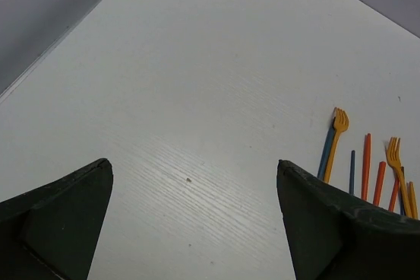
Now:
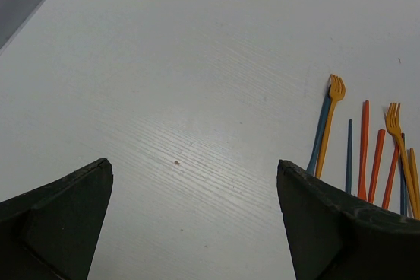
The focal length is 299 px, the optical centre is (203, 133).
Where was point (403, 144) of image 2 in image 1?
[403, 177]
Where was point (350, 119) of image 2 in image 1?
[353, 150]
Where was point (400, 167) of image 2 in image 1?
[400, 199]
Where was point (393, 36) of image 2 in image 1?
[393, 76]
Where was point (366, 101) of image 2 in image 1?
[368, 134]
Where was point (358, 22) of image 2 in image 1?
[362, 61]
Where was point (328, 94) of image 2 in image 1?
[332, 125]
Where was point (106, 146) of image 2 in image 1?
[123, 159]
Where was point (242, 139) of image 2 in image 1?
[251, 162]
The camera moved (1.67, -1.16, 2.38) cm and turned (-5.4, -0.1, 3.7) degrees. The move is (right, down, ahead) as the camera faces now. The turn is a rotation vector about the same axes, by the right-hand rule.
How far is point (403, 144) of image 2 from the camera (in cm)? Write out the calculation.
Same point in image 1: (403, 177)
Lens distortion: small
Corrected for the turn = (403, 177) rotated by (5.4, 0.1, -3.7) degrees = (404, 136)
Disparity in y = 136 − 144 = -8 px, too small to triangulate
Estimated depth ≈ 43.6 cm
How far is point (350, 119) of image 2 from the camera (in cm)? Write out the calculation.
Same point in image 1: (353, 150)
Lens distortion: small
Corrected for the turn = (353, 150) rotated by (5.4, 0.1, -3.7) degrees = (354, 112)
Disparity in y = 112 − 119 = -7 px, too small to triangulate
Estimated depth ≈ 43.4 cm
